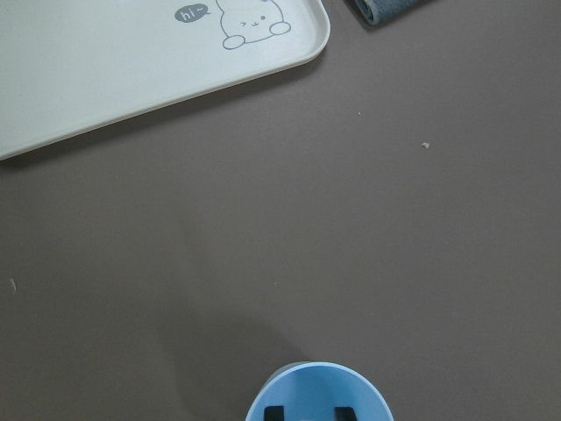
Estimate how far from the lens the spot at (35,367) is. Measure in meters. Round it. 0.27 m
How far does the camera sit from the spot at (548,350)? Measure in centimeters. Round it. 30 cm
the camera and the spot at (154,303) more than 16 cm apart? Yep
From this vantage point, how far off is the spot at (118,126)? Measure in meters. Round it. 0.31 m
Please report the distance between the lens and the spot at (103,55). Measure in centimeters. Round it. 32 cm
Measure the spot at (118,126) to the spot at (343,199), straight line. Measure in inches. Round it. 7 in
